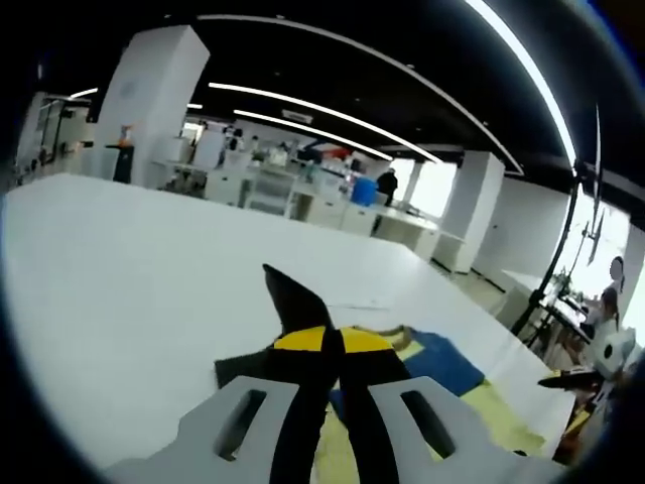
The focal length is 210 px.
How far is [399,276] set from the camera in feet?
2.287

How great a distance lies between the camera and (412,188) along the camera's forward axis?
587.4 centimetres

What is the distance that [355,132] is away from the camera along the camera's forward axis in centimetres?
591.5

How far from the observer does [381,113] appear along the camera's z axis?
13.541 feet

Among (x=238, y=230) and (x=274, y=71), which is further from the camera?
(x=274, y=71)

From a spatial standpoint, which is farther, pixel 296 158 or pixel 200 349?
pixel 296 158

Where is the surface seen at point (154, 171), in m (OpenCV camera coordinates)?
(-2.102, -0.768, 1.802)

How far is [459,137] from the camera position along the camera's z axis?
367.0cm

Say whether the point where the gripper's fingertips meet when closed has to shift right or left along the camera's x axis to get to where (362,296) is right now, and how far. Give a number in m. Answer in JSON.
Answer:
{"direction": "right", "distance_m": 0.077}

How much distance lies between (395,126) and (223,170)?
14.189ft

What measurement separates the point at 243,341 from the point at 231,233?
424 millimetres

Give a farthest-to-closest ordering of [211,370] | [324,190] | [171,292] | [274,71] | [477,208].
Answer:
[477,208] → [274,71] → [324,190] → [171,292] → [211,370]

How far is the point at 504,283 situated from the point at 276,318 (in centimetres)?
509.2

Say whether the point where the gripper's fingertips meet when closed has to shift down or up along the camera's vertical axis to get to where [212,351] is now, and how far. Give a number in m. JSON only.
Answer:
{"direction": "down", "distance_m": 0.104}

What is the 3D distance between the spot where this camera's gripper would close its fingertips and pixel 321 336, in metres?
0.030

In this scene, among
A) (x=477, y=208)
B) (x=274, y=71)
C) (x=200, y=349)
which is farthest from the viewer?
(x=477, y=208)

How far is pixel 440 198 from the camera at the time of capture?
499.3cm

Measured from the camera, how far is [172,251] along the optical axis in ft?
1.314

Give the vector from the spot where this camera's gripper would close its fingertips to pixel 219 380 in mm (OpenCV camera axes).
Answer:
(-129, 118, 58)

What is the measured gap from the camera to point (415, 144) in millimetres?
5283

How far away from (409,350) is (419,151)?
19.409ft

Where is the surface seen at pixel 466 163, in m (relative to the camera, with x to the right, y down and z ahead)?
(2.994, -1.620, 3.890)

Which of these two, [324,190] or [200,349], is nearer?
[200,349]

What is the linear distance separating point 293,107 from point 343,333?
251.07 inches

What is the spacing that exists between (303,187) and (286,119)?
4519 millimetres

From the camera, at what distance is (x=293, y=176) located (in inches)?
83.04

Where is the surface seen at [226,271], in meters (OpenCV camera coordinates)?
(-0.228, 0.076, 0.419)
